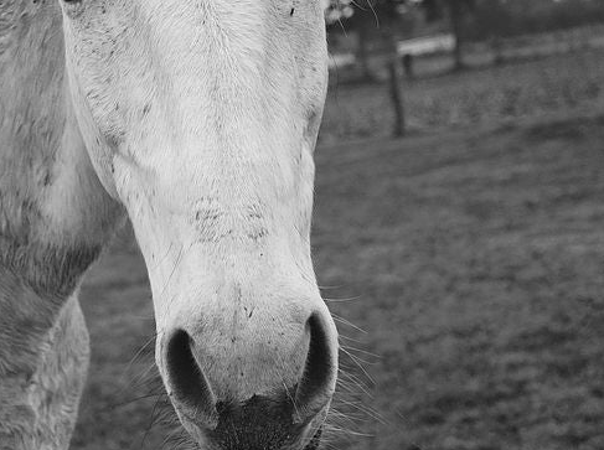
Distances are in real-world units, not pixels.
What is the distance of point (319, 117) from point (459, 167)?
10.7 meters

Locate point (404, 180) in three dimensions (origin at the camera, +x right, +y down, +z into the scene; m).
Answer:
(1.52, -0.68, 12.03)

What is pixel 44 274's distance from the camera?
2.06 m

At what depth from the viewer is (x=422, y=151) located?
14.5m

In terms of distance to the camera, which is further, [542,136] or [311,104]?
[542,136]

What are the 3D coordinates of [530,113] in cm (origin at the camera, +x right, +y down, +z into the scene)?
(467, -232, 1677)

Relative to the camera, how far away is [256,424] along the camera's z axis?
1360 mm

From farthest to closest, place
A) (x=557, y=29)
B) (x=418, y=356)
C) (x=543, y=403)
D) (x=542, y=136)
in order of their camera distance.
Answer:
(x=557, y=29) → (x=542, y=136) → (x=418, y=356) → (x=543, y=403)

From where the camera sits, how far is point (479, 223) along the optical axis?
8.70 m

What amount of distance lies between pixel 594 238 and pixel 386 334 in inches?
105

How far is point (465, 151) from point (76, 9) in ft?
40.5

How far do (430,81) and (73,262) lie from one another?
79.0 feet

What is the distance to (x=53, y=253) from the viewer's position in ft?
6.70

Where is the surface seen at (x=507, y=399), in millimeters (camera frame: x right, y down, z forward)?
(1163, 988, 4781)

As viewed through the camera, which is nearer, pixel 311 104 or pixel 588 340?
pixel 311 104

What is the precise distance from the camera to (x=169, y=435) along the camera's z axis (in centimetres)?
181

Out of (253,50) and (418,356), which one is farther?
(418,356)

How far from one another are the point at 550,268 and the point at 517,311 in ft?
3.39

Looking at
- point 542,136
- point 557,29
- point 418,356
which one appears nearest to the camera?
point 418,356

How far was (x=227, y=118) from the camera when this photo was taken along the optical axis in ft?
4.65

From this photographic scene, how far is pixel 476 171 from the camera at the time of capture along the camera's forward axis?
38.3ft

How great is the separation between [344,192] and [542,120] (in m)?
5.12

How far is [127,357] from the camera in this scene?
6012mm
